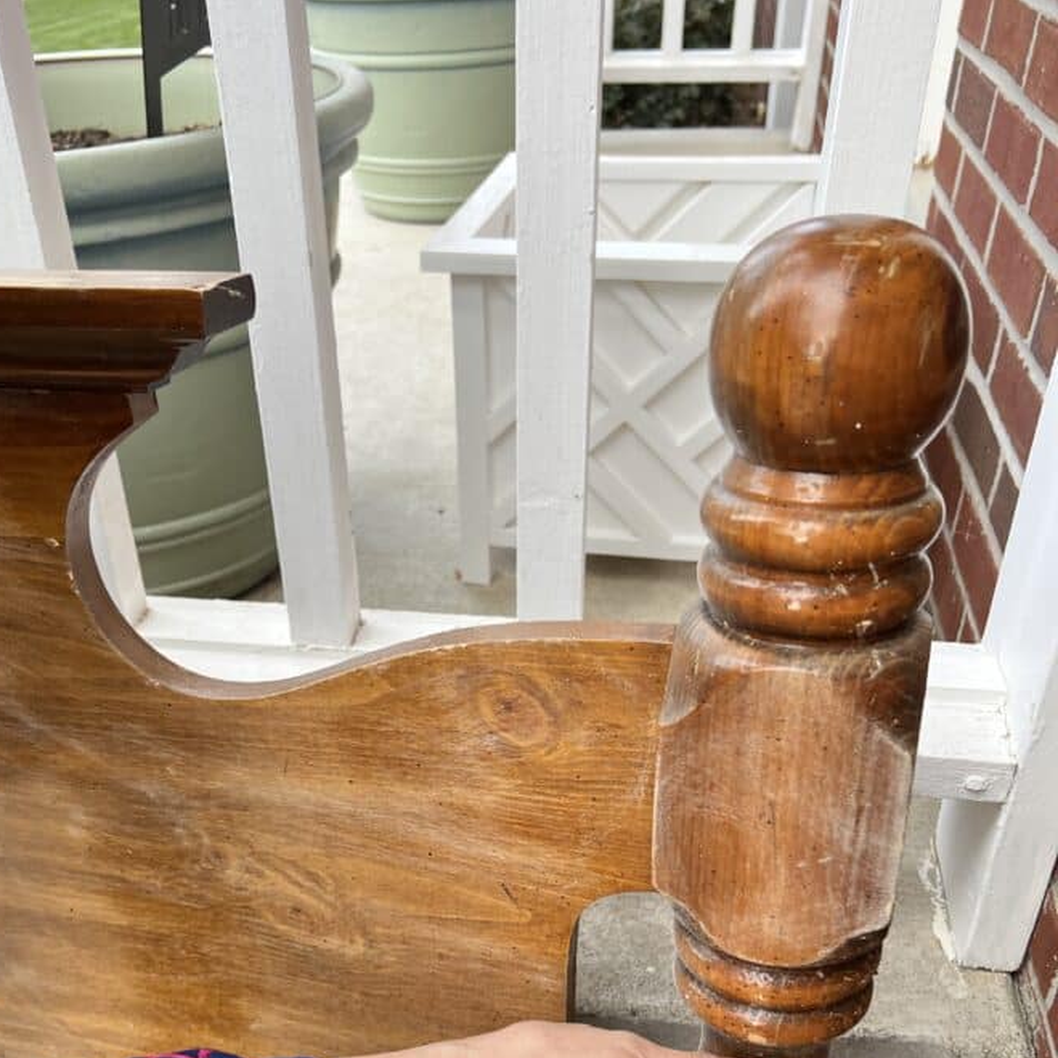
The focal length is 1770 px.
- How long would a straight line from the round finial ball near (840, 345) to the point at (877, 495) be (mm)? Digits only.
= 52
- From where this photo was taken, how far away is the round finial ball (mm)? Digits only.
= 567
- Tell me the distance from the camera to the large green pot near (423, 60). [mm] Digits only.
= 2905
- Which is farther away in this picture, the point at (410, 989) or the point at (877, 495)?
= point at (410, 989)
- Tell me how far into the scene the point at (626, 504) sits, measured from the camera. [mm] Digits only.
= 1569
- Is the camera more than 7200 mm away from the point at (459, 100)? Reply YES or NO.
= NO
